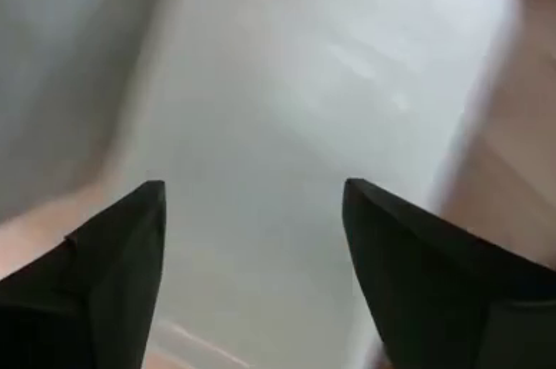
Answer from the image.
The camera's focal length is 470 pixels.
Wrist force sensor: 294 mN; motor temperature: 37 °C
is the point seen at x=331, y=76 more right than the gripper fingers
yes
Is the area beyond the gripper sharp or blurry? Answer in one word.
Blurry
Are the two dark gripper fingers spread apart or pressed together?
The two gripper fingers are spread apart.
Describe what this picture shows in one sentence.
Two dark gripper fingers reach in from the lower corners over a blurred, pale, smooth-looking surface, with a greyish shape at the upper left and brownish areas at the sides.
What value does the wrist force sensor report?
The wrist force sensor reports 294 mN.
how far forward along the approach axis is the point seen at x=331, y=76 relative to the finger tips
17.7 centimetres
